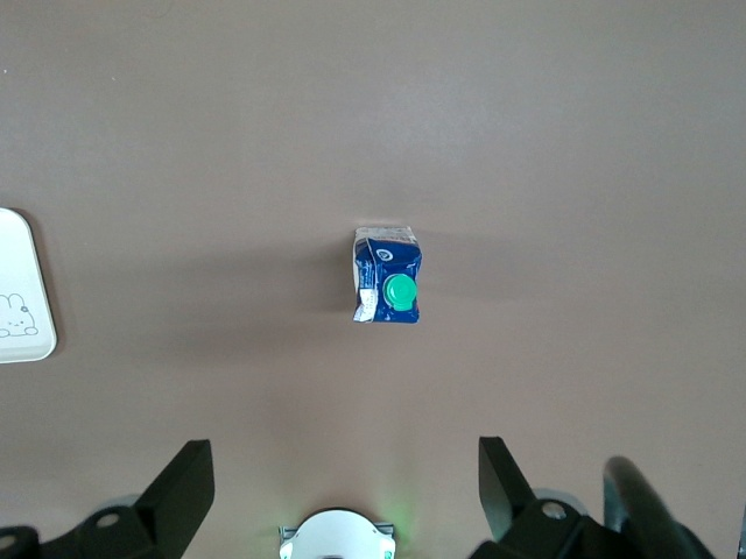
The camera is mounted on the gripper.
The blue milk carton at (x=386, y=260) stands 19cm high.
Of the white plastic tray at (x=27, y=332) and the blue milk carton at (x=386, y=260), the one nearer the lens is the blue milk carton.
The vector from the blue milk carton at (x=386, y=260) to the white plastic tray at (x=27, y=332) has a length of 56cm.
